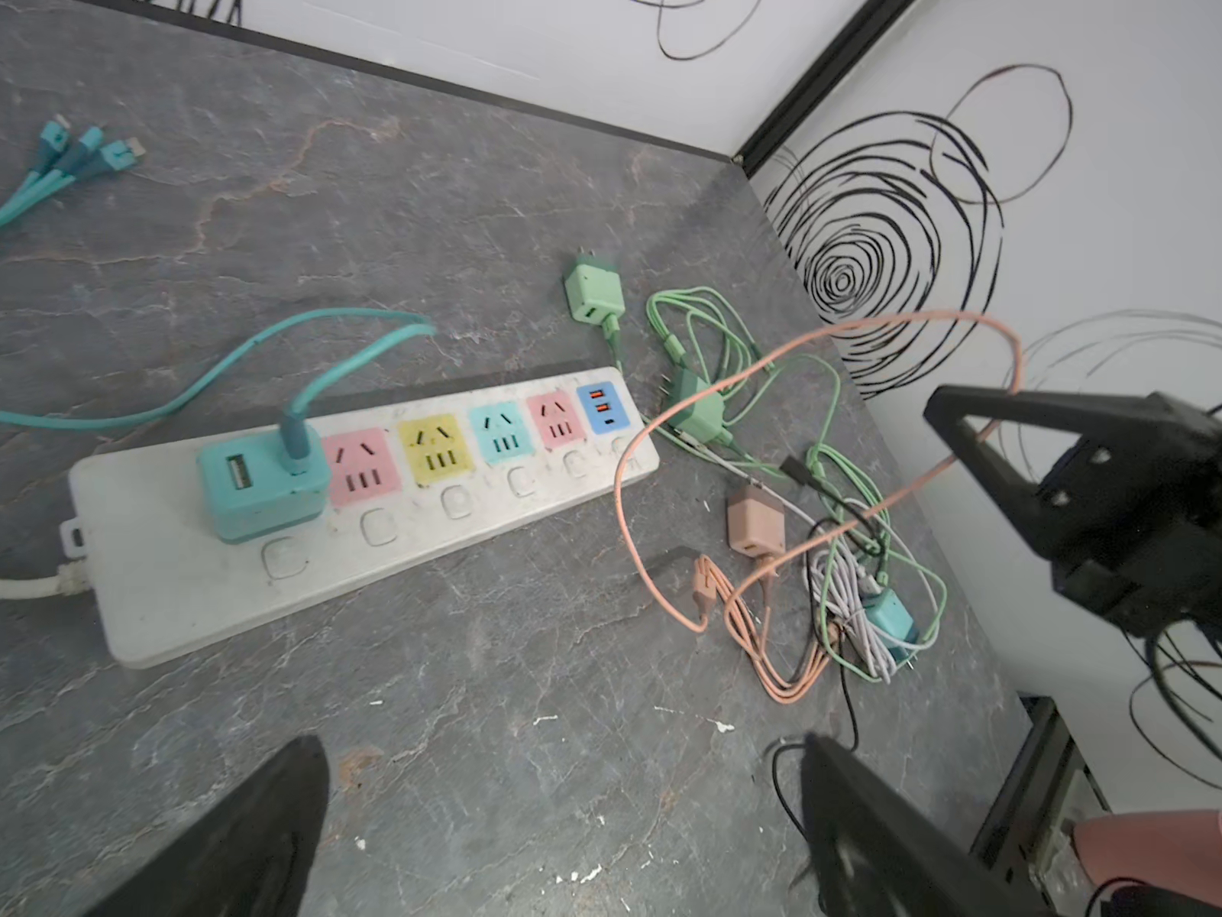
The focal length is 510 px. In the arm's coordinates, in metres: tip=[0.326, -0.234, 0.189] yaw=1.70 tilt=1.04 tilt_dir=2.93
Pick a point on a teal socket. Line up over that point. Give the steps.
Teal socket: pixel (261, 498)
Going straight down, the gripper lands at: (366, 751)
Gap right in the picture: about -0.064 m
Gap up in the picture: about 0.076 m
Picture right, in the arm's axes = (cos(yaw), sin(yaw)) = (cos(1.70), sin(1.70)) = (-0.129, 0.992)
Picture up, in the arm's axes = (-sin(yaw), cos(yaw)) = (-0.992, -0.129)
Move = gap right * picture right + gap up * picture up = -0.064 * (-0.129, 0.992) + 0.076 * (-0.992, -0.129) = (-0.067, -0.073) m
New position = tip + move = (0.326, -0.234) + (-0.067, -0.073) = (0.259, -0.307) m
Distance to move = sqrt((-0.067)^2 + (-0.073)^2) = 0.099 m
Lined up already (within 0.02 m)? 0.099 >= 0.02, so no
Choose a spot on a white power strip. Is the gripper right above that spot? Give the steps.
White power strip: pixel (450, 469)
Going straight down, the gripper lands at: (366, 751)
Gap right in the picture: about 0.015 m
Gap up in the picture: about 0.126 m
Picture right, in the arm's axes = (cos(yaw), sin(yaw)) = (cos(1.70), sin(1.70)) = (-0.129, 0.992)
Picture up, in the arm's axes = (-sin(yaw), cos(yaw)) = (-0.992, -0.129)
Move = gap right * picture right + gap up * picture up = 0.015 * (-0.129, 0.992) + 0.126 * (-0.992, -0.129) = (-0.127, -0.001) m
New position = tip + move = (0.326, -0.234) + (-0.127, -0.001) = (0.199, -0.235) m
Distance to move = sqrt((-0.127)^2 + (-0.001)^2) = 0.127 m
Lined up (within 0.02 m)? 0.127 >= 0.02, so no
